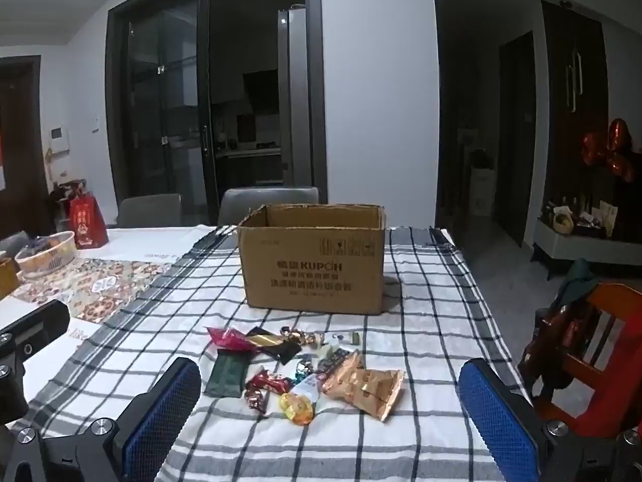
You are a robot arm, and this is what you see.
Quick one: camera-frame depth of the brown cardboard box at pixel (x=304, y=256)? Close to 48.3 centimetres.
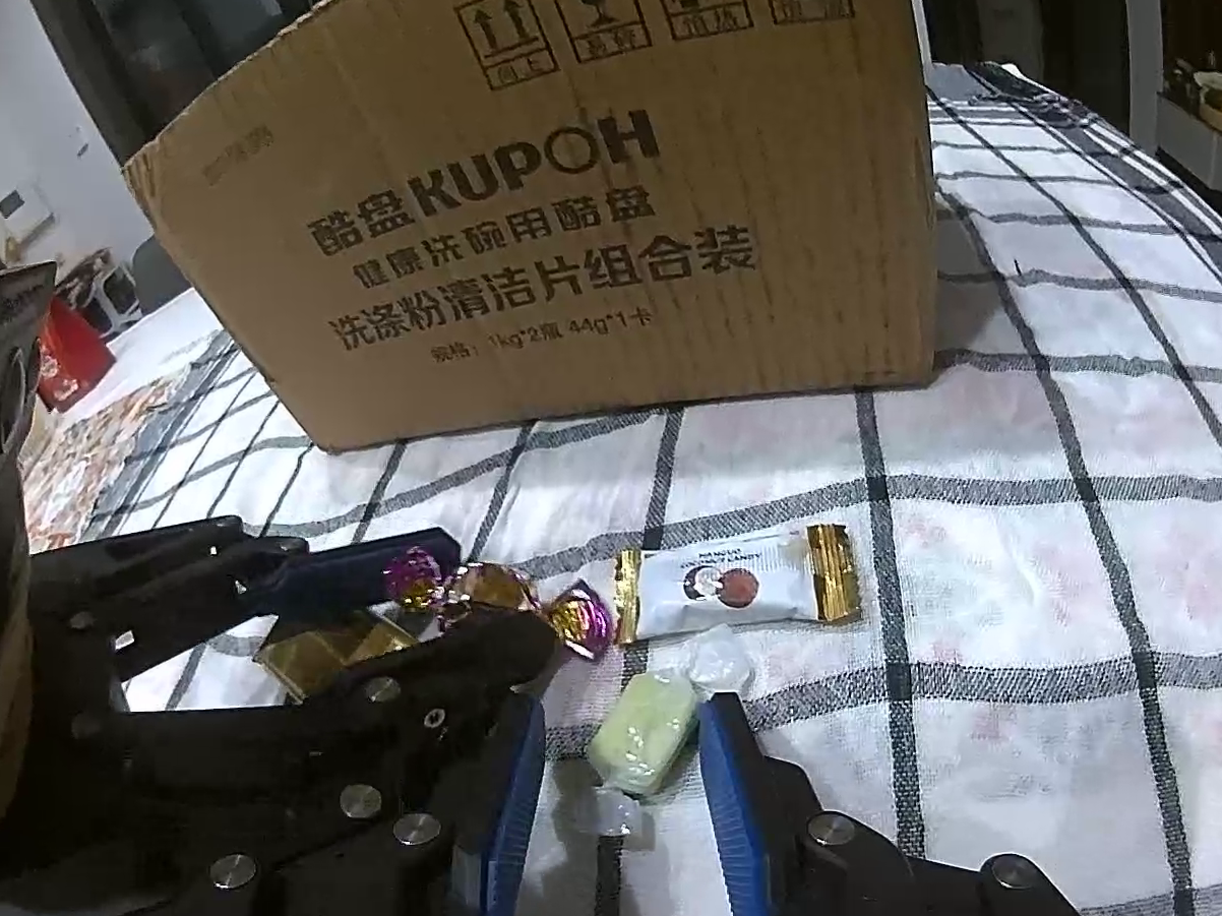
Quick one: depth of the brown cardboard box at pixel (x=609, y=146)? Close to 12.3 centimetres.
